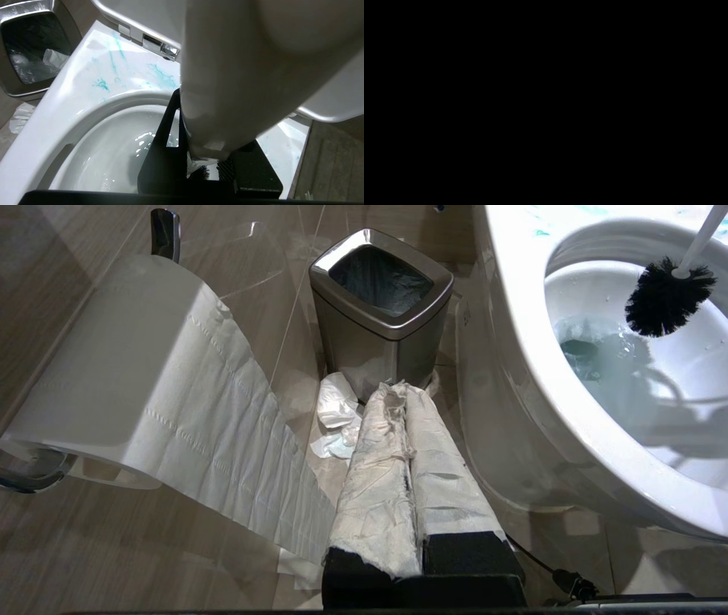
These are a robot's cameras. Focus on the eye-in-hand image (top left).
How far is the cleaner at (112, 61) from where the picture was taken? Report lengths in cm. No need to be exact. Answer: 28
Report the depth value at the point at (100, 107). Report lengths in cm. No need to be exact. Answer: 26
The point at (339, 132) from the cleaner at (112, 61), distance? Report lengths in cm. No need to be exact. Answer: 99
So how far is the point at (32, 76) from the point at (344, 179)? Report lengths in cm. No need to be exact. Answer: 112
